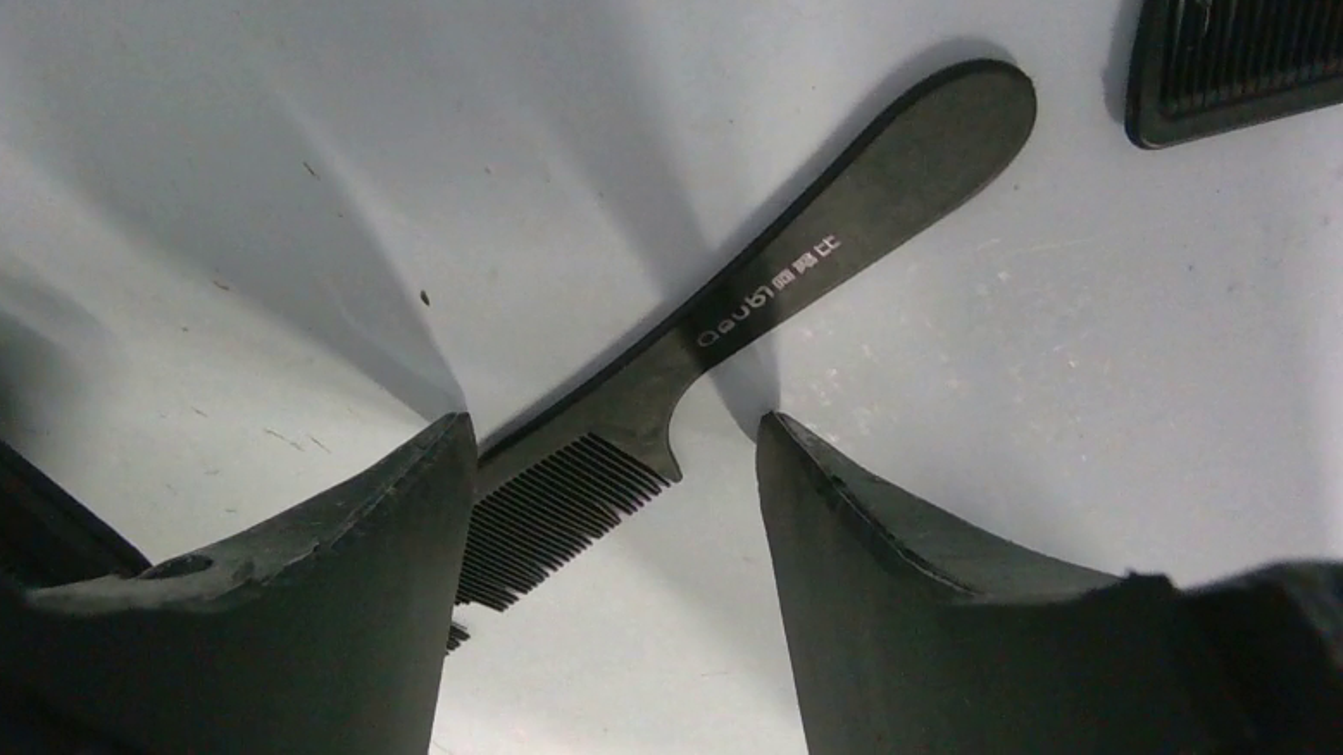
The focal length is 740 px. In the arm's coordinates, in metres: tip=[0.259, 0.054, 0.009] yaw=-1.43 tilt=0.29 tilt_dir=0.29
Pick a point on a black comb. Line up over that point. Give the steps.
Black comb: at (1238, 49)
Spot straight below the gripper: (615, 426)
Gap right in the image ~ 0.087 m
Gap up in the image ~ 0.074 m
Image right, in the arm's axes = (cos(yaw), sin(yaw)) = (cos(-1.43), sin(-1.43)) = (0.140, -0.990)
Image up, in the arm's axes = (-sin(yaw), cos(yaw)) = (0.990, 0.140)
Move = gap right * image right + gap up * image up = 0.087 * (0.140, -0.990) + 0.074 * (0.990, 0.140) = (0.085, -0.076) m
Target = tip + move = (0.259, 0.054) + (0.085, -0.076) = (0.344, -0.022) m
Length of the move = sqrt(0.085**2 + (-0.076)**2) = 0.114 m
Lined up already (within 0.02 m)? 0.114 >= 0.02, so no
